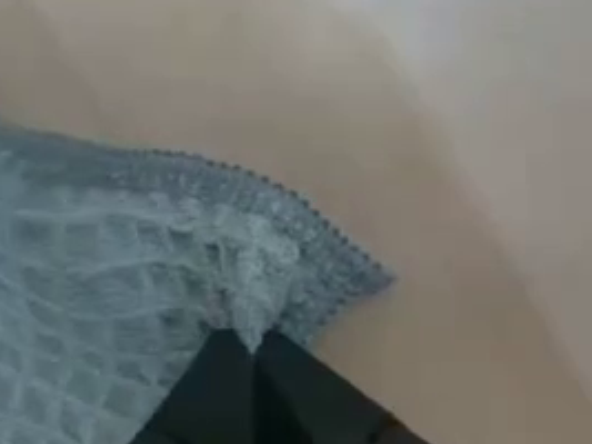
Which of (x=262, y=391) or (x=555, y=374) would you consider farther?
(x=555, y=374)

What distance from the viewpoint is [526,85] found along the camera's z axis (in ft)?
0.398

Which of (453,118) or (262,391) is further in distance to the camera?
(453,118)

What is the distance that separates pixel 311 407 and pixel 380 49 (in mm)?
63

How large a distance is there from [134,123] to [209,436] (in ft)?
0.202

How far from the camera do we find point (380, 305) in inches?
4.76

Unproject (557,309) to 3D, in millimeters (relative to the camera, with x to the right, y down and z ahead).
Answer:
(41, 14, 123)

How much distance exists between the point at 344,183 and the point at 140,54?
0.128 feet

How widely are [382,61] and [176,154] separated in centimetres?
3.6

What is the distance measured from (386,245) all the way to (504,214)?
0.019m

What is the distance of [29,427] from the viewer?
11.7cm

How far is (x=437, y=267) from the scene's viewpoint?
121mm

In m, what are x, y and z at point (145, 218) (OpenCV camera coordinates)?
(-0.024, -0.001, 0.113)

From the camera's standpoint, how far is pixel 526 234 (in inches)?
4.81

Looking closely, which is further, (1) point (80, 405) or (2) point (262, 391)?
(1) point (80, 405)

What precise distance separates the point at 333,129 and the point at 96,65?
40 mm

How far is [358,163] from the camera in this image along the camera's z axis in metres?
0.119

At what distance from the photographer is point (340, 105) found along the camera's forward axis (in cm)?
11.9

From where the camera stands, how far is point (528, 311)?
123 mm

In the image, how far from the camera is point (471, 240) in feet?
0.398

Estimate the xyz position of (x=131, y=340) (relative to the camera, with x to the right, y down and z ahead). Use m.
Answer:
(-0.027, 0.020, 0.117)
